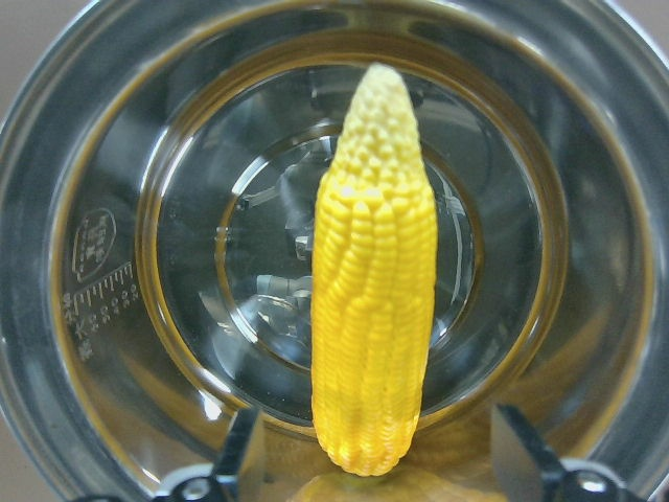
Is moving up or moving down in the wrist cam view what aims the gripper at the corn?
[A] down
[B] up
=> B
